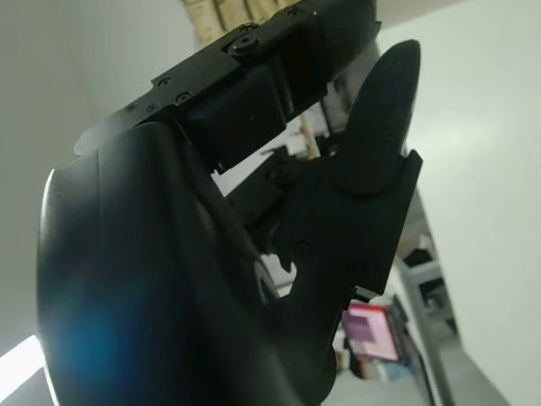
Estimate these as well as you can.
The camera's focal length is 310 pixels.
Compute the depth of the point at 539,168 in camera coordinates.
The depth is 298 mm.
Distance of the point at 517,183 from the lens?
340 mm, roughly.
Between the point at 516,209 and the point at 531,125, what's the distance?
Approximately 116 mm.
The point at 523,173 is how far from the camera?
324 mm, roughly.
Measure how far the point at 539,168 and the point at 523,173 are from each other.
I get 26 mm.
